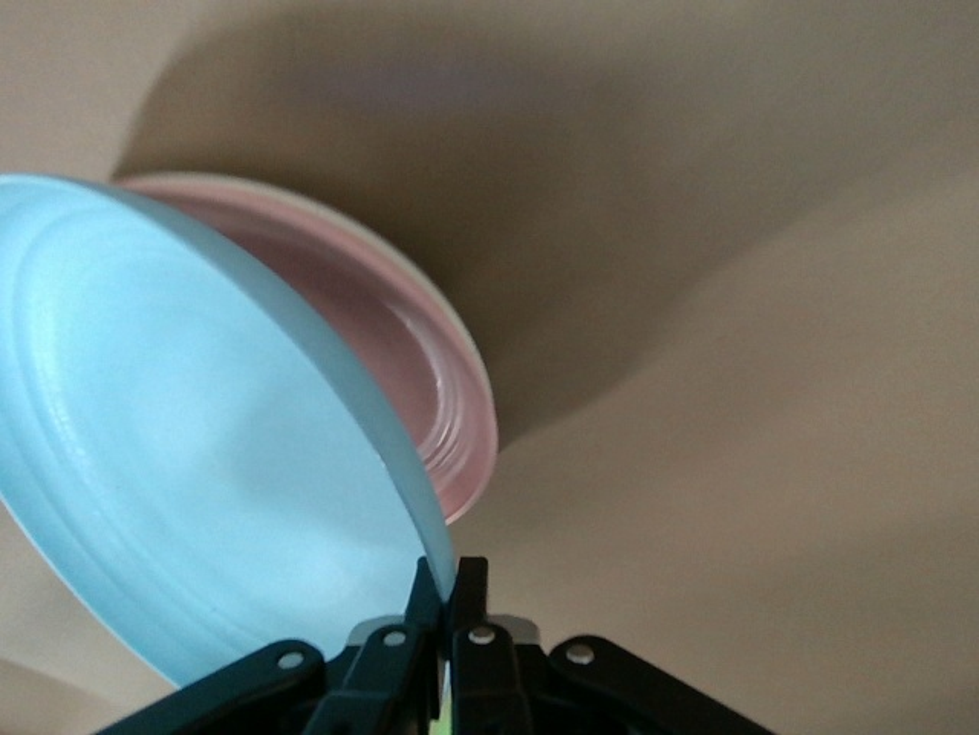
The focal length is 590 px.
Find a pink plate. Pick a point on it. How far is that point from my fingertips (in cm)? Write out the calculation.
Where the fingertips would meet: at (454, 585), depth ≈ 16.4 cm
Pink plate: at (389, 313), depth ≈ 21.1 cm
Ahead = object depth - fingertip depth = 21.1 - 16.4 = 4.7 cm
Right of the fingertips ≈ -2.6 cm
Down from the fingertips ≈ -8.0 cm
Total distance = √(ahead² + right² + down²) = √(4.7² + (-2.6)² + (-8.0)²) = 9.6 cm
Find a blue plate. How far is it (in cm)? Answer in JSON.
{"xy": [208, 467], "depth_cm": 18.5}
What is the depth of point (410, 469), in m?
0.139
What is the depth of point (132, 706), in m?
0.455
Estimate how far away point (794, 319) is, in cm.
21.9
